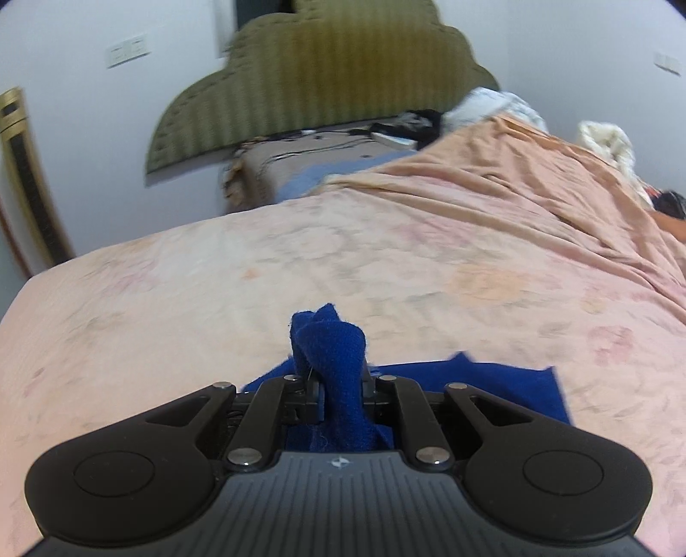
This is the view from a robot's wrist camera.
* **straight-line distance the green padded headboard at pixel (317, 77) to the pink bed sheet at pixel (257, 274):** 45.0 inches
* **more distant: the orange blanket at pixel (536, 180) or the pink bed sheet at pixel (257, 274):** the orange blanket
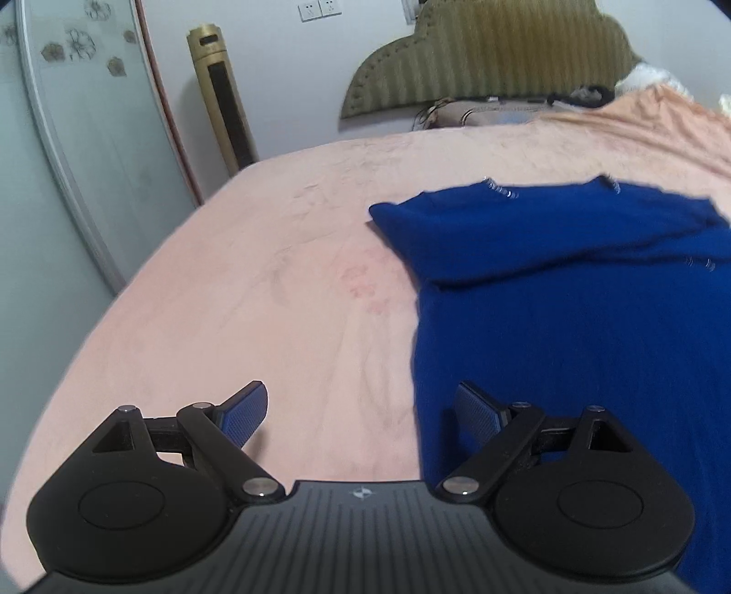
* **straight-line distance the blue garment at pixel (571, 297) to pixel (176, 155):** 62.1 inches
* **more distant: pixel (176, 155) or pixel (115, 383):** pixel (176, 155)
